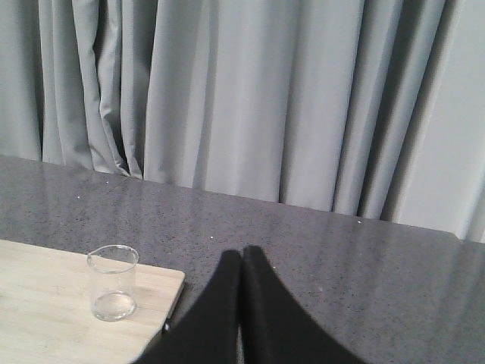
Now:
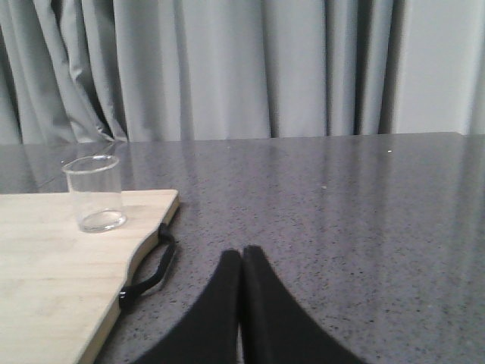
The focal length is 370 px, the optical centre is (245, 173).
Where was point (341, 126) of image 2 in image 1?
[346, 204]
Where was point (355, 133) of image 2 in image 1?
[358, 213]
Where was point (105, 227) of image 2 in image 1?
[116, 316]
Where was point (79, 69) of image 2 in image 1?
[109, 109]
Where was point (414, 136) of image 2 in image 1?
[412, 230]
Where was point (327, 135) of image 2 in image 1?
[332, 211]
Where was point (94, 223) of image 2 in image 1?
[106, 308]
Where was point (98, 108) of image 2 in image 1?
[120, 145]
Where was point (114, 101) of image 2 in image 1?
[136, 142]
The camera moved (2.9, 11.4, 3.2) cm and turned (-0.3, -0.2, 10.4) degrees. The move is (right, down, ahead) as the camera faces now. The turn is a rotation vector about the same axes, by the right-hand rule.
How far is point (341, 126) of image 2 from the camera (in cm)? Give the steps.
In image 1: (346, 204)
Lens distortion: small
With the camera's turn undone = (346, 204) rotated by (0.3, 0.2, -10.4) degrees = (351, 183)
Disparity in y = 183 - 126 = 57 px
Pixels from centre = 183 - 173 = 10 px
Depth = (focal length * move down - pixels from centre * move ahead) / disparity = (370 * 11.4 - 10 * 3.2) / 57 = (4218 - 32) / 57 = 4186 / 57 = 73.4 cm
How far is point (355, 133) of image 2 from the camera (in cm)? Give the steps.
In image 1: (358, 213)
Lens distortion: small
With the camera's turn undone = (358, 213) rotated by (0.3, 0.2, -10.4) degrees = (365, 190)
Disparity in y = 190 - 133 = 57 px
Pixels from centre = 190 - 173 = 17 px
Depth = (focal length * move down - pixels from centre * move ahead) / disparity = (370 * 11.4 - 17 * 3.2) / 57 = (4218 - 54.4) / 57 = 4163.6 / 57 = 73.0 cm
